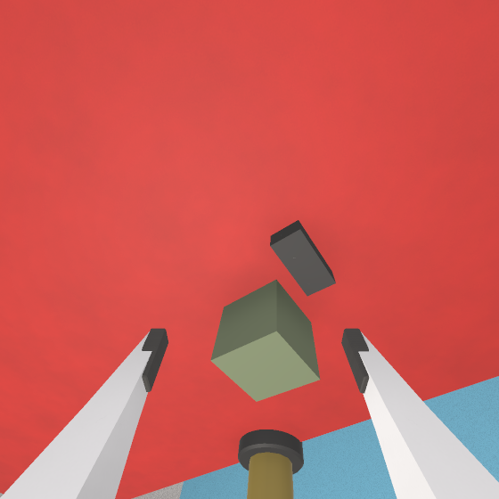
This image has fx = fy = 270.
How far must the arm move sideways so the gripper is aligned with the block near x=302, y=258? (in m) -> 0.037m right
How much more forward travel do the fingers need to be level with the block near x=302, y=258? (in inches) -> Around 2.9in
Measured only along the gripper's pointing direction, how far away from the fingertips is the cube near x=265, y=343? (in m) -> Around 0.034m
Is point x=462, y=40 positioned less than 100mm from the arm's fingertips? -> No
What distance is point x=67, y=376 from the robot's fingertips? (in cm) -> Around 32.5cm
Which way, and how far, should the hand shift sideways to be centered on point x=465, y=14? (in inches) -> 4.4in right
